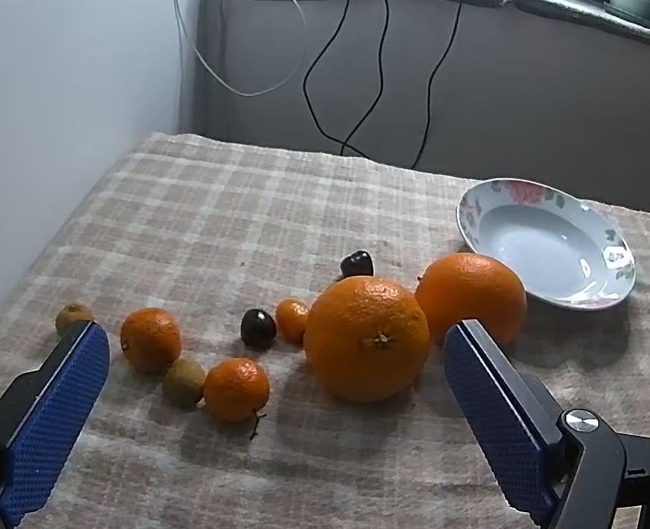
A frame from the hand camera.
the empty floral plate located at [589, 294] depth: 14.0 in
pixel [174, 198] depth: 16.2 in
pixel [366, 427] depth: 10.4 in
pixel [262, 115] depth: 29.5 in
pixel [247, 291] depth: 13.3 in
